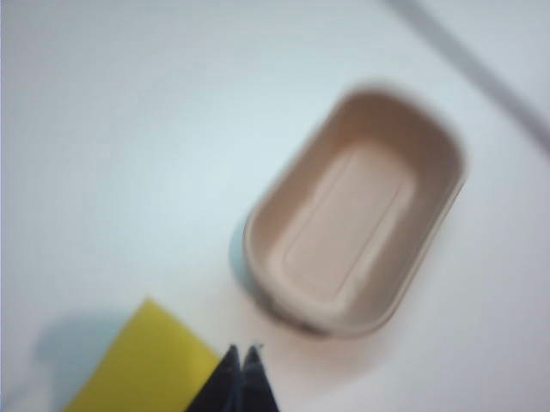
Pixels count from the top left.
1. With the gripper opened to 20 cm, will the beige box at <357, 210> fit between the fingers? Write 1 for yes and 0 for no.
1
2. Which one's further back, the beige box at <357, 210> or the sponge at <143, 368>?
the beige box
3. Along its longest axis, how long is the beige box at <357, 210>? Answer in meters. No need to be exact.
0.20 m
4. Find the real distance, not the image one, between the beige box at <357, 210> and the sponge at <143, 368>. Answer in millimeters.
198 mm
